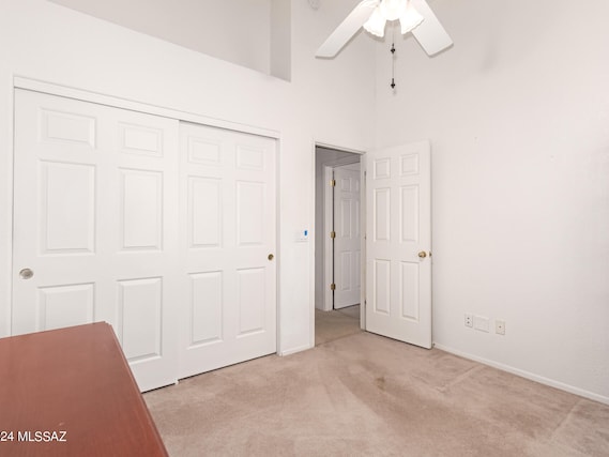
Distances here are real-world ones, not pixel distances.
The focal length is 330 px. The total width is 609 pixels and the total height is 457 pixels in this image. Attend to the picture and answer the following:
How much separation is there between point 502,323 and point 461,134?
1.68 metres

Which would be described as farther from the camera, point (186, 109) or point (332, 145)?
point (332, 145)

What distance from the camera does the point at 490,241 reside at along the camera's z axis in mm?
2770

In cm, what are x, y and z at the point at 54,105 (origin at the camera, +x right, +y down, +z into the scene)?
(-151, -75, 208)

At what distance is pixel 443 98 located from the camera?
3098 mm

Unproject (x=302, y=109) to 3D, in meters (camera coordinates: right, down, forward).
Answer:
(-0.02, -1.12, 3.14)

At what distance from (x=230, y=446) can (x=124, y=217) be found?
1.58 metres

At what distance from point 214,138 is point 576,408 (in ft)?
10.5

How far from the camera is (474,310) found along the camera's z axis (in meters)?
2.88

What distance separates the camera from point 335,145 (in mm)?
3392

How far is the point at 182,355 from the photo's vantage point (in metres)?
2.57

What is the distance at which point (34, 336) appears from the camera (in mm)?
1317

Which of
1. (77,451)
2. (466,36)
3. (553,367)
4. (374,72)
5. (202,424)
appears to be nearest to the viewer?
(77,451)

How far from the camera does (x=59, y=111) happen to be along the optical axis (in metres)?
2.10

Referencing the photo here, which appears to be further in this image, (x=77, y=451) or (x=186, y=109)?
(x=186, y=109)

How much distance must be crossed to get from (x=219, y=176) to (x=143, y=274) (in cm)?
94

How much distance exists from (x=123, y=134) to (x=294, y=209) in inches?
57.8

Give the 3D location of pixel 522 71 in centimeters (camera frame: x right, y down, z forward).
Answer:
(172, -124, 254)

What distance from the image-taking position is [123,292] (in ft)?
7.59

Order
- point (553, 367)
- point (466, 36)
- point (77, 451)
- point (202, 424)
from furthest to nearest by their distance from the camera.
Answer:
point (466, 36) > point (553, 367) > point (202, 424) > point (77, 451)

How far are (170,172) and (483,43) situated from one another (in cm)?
280

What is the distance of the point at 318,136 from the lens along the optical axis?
3.25m

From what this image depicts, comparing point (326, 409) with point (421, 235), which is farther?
point (421, 235)
